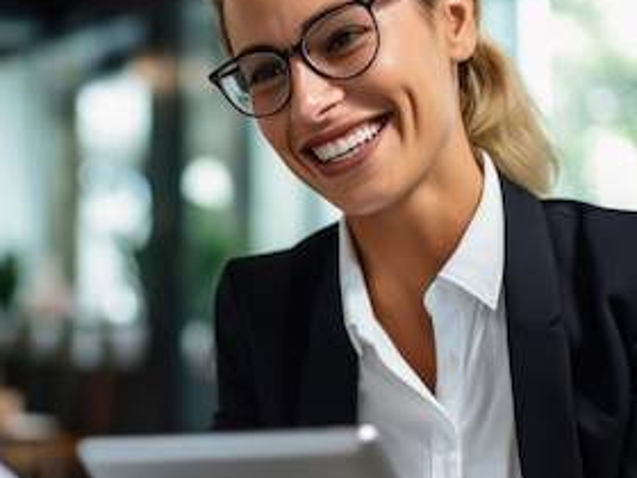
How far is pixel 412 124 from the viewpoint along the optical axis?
1.55 metres

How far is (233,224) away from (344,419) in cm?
823

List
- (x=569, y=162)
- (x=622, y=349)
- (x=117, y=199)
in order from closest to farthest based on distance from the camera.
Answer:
(x=622, y=349) < (x=569, y=162) < (x=117, y=199)

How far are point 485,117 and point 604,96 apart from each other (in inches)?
186

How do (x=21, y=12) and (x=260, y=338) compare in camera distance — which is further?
(x=21, y=12)

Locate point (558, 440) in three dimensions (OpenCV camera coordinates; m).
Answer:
(0.21, 0.18, 1.45)

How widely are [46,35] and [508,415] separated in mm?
11509

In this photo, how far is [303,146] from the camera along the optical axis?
156cm

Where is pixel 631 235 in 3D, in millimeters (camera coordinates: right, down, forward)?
(287, -3, 1501)

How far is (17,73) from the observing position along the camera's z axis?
13402 millimetres

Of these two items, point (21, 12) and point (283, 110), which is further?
point (21, 12)

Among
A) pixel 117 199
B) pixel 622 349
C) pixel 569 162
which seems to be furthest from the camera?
pixel 117 199

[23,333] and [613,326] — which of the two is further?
[23,333]

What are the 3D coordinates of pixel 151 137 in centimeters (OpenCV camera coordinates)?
(-109, -66, 1041)

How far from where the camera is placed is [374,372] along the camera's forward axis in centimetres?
160

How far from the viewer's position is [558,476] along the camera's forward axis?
145 cm

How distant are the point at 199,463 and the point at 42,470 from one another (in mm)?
9286

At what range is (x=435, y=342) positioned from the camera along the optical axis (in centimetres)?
156

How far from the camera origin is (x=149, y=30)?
35.3ft

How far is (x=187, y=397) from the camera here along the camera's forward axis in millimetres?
10209

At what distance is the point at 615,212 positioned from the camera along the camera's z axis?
60.7 inches

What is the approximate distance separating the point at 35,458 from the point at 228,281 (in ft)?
26.6

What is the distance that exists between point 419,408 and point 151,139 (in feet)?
29.4
